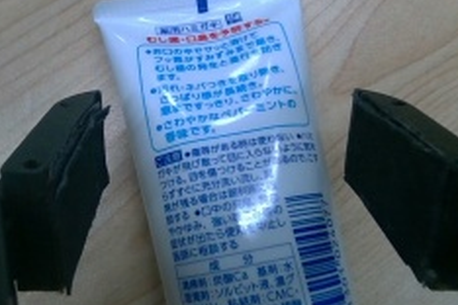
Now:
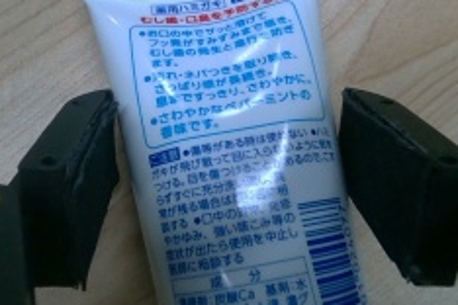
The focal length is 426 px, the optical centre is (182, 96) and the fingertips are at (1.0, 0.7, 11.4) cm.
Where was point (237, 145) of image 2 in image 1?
[231, 147]
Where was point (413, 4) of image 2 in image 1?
[390, 24]
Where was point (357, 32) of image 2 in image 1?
[340, 49]
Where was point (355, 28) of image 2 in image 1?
[338, 45]
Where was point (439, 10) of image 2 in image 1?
[413, 29]
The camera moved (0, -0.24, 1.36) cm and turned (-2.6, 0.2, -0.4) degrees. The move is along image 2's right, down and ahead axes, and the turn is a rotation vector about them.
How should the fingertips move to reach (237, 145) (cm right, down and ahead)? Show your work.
Same point in image 1: (231, 147)
Lens distortion: small
Without the rotation = (231, 147) rotated by (2.6, -0.2, 0.4) degrees = (229, 128)
Shift in y = 128 - 145 = -17 px
Pixels from centre = 128 - 96 = 32 px
Depth = (focal length * move down - pixels from centre * move ahead) / shift = (426 * (-0.24) - 32 * 1.36) / (-17) = (-102.24 - 43.52) / (-17) = -145.76 / (-17) = 8.6 cm
Right of the camera = (x - centre x) * depth / focal length = (237 - 182) * 8.6 / 426 = 1.1 cm
Down from the camera = (y - centre y) * depth / focal length = (145 - 96) * 8.6 / 426 = 1.0 cm
From the fingertips = (right, down, depth) - fingertips = (1.1, 1.0, 8.6) - (1.0, 0.7, 11.4) = (0.1, 0.3, -2.8) cm
If I closed now, would that point be between the fingertips? maybe
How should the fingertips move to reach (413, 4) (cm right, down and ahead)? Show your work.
Same point in image 1: (390, 24)
Lens distortion: small
Without the rotation = (390, 24) rotated by (2.6, -0.2, 0.4) degrees = (391, 6)
Shift in x = 391 - 413 = -22 px
Pixels from centre = 391 - 182 = 209 px
Depth = (focal length * move right - pixels from centre * move ahead) / shift = (426 * 0 - 209 * 1.36) / (-22) = (0 - 284.24) / (-22) = -284.24 / (-22) = 12.9 cm
Right of the camera = (x - centre x) * depth / focal length = (413 - 182) * 12.9 / 426 = 7.0 cm
Down from the camera = (y - centre y) * depth / focal length = (4 - 96) * 12.9 / 426 = -2.8 cm
From the fingertips = (right, down, depth) - fingertips = (7.0, -2.8, 12.9) - (1.0, 0.7, 11.4) = (6.0, -3.5, 1.5) cm
If I closed now, would that point be between the fingertips? no
